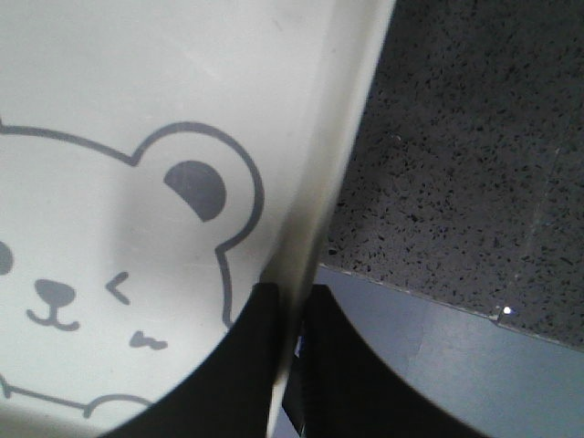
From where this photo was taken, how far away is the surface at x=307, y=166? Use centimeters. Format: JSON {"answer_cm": 12.5}
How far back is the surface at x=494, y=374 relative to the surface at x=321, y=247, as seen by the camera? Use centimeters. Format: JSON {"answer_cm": 94.1}
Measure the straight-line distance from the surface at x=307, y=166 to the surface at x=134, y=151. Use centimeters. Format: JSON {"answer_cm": 4.7}
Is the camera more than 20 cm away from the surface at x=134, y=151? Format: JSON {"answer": false}
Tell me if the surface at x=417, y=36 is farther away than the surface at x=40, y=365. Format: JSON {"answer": true}
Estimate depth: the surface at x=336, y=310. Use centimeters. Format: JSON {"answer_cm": 10.0}
